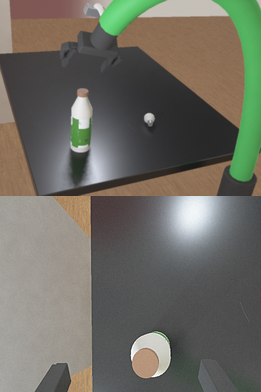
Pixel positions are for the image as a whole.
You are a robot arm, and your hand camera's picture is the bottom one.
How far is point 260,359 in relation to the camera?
0.313 m

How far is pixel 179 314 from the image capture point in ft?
1.189

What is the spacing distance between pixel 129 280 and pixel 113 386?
244 millimetres

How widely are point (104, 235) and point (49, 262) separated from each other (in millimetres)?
489

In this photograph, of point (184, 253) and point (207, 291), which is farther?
point (184, 253)

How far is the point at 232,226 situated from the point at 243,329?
0.238 m

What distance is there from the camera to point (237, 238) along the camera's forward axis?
365mm

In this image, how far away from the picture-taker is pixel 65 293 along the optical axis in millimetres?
910

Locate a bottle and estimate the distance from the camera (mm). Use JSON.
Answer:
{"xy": [148, 358], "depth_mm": 184}

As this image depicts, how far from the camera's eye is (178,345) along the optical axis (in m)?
0.351

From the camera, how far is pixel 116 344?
382 millimetres

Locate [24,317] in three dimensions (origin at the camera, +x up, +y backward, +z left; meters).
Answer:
(-0.090, -0.638, 0.412)

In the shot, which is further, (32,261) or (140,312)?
(32,261)

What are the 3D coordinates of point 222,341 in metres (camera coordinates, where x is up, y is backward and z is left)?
(-0.097, -0.334, -0.190)

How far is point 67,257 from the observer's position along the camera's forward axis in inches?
38.10

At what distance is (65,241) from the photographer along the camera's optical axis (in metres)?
0.962

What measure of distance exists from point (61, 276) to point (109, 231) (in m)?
0.552
